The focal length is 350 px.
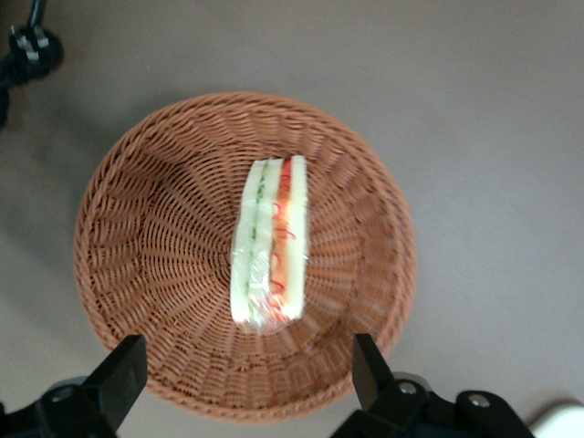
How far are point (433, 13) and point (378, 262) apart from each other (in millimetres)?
226

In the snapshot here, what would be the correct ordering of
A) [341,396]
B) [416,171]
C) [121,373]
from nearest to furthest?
[121,373] → [341,396] → [416,171]

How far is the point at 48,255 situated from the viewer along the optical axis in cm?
36.0

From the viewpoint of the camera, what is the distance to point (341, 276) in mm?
338

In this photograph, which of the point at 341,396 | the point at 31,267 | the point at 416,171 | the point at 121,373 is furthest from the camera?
the point at 31,267

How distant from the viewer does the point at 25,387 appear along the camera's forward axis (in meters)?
0.386

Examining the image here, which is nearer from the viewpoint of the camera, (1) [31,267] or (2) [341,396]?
(2) [341,396]

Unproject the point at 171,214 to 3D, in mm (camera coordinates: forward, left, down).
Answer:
(335, 117, -8)

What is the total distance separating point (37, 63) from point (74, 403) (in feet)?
1.070

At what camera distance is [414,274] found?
0.293 meters

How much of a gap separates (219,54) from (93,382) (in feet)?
0.964

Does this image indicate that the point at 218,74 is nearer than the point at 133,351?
No

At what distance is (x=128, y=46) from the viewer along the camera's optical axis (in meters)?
0.323

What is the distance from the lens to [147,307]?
348 millimetres

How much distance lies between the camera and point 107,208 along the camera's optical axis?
0.302 meters

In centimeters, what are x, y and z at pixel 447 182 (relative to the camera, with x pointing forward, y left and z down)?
(33.5, -14.5, -4.0)

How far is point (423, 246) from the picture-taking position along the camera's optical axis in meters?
0.347

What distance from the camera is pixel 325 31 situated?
1.036 ft

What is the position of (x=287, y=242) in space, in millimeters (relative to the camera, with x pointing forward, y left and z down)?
(251, 5, 13)

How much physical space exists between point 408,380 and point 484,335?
1.003ft

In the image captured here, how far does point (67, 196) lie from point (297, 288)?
10.42 inches

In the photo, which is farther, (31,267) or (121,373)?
(31,267)

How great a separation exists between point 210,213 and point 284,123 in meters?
0.110
